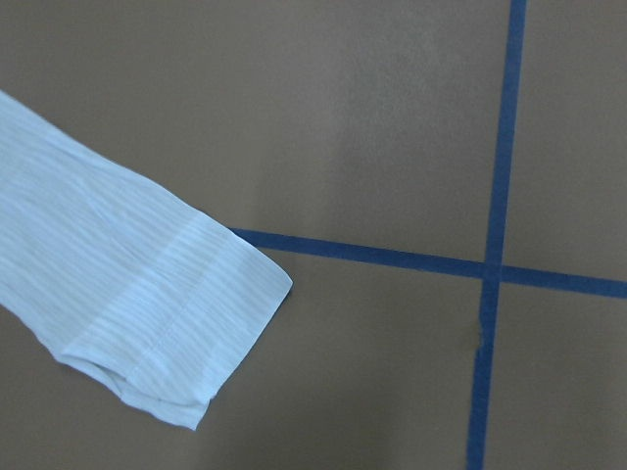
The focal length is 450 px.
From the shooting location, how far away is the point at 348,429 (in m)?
0.26

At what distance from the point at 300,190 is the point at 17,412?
0.23 meters

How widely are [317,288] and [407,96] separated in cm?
13.5

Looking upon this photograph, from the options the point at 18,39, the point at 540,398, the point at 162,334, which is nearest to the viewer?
the point at 540,398

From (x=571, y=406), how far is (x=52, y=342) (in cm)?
31.1

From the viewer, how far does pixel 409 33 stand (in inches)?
11.69

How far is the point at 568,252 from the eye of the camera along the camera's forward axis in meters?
0.27

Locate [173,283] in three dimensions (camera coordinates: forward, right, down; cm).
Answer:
(28.6, -8.9, 3.2)

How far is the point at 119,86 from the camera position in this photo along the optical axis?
0.31m

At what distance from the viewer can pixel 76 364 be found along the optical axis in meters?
0.28

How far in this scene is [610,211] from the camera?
0.27 m

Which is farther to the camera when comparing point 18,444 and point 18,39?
point 18,39

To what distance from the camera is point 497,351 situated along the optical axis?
26.2cm

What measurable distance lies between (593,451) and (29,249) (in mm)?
363

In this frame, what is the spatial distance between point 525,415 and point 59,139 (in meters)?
0.34

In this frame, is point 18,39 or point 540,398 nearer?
point 540,398

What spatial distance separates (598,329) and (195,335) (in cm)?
23.6

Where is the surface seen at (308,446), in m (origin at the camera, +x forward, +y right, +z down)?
(0.265, -0.004, 0.125)

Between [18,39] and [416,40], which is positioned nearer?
[416,40]

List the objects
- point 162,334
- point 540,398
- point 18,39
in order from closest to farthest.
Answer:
point 540,398
point 162,334
point 18,39

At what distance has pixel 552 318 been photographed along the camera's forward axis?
262 mm

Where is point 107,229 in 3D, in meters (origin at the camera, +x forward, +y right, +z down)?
(0.295, -0.135, -0.003)

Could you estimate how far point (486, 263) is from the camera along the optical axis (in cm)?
27.0
